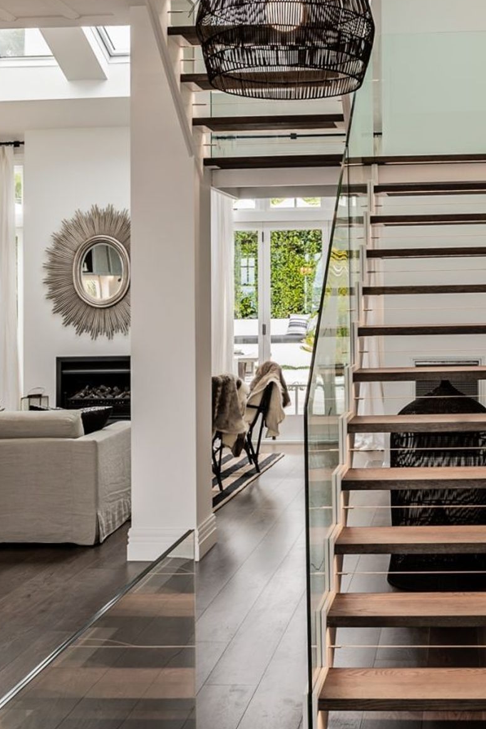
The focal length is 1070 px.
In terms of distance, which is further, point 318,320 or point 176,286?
point 176,286

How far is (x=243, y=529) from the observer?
24.0 ft

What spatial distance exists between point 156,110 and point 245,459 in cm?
521

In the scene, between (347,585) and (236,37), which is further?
(347,585)

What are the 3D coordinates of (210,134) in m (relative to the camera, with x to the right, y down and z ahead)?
(-0.20, -1.43, 6.55)

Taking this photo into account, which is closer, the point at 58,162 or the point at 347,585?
the point at 347,585

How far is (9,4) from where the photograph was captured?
5912mm

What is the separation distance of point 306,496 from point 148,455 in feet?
9.26

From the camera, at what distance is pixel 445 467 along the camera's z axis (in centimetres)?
507

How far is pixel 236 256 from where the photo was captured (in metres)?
12.5

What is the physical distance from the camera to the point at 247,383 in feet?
41.0

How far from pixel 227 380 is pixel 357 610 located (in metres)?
4.68

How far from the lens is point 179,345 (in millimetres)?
6349

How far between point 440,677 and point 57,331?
27.4ft

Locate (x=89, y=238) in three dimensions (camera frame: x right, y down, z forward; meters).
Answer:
(-1.66, -1.37, 11.47)

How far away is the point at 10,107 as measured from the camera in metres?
11.2

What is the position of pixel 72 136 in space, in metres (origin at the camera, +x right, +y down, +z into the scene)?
(-1.87, -2.50, 11.54)

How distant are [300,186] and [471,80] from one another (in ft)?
5.55

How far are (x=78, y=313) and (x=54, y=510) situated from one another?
519 cm

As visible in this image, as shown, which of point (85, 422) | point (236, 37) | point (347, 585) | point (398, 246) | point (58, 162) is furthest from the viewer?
point (58, 162)

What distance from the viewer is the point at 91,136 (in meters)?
11.5

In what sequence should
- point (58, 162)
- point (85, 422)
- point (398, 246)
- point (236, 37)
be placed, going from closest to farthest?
point (236, 37) → point (85, 422) → point (398, 246) → point (58, 162)

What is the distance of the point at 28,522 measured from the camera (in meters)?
6.58
